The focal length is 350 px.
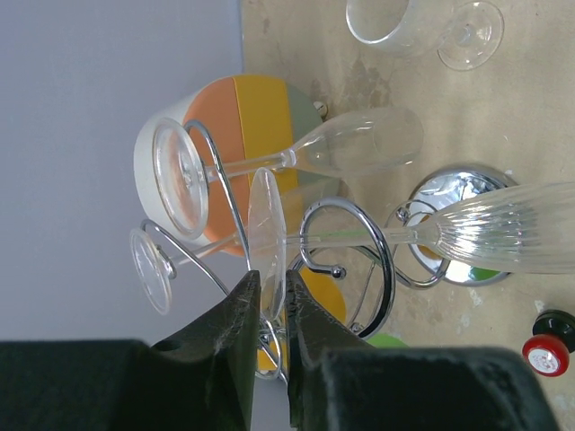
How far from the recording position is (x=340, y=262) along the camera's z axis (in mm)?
583

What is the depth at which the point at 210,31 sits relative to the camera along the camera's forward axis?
0.637m

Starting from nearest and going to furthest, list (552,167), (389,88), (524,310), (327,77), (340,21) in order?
1. (552,167)
2. (524,310)
3. (389,88)
4. (340,21)
5. (327,77)

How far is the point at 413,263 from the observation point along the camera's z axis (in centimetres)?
48.2

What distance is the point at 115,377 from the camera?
0.032m

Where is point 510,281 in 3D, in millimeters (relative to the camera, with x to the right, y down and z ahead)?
(251, 72, 396)

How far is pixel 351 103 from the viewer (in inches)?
19.90

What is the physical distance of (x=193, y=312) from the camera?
0.703 meters

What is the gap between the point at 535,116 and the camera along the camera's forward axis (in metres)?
0.349

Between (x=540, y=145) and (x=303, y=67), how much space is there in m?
0.355

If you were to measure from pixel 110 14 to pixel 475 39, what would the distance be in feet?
1.690

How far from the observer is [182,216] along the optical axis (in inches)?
8.30

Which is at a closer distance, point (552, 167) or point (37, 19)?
point (552, 167)

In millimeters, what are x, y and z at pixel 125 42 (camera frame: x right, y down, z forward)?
(-264, -279, 548)

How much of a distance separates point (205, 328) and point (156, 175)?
0.517 feet

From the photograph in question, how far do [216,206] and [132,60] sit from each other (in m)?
0.335

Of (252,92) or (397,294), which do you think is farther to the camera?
(397,294)

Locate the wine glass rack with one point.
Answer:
[387, 285]
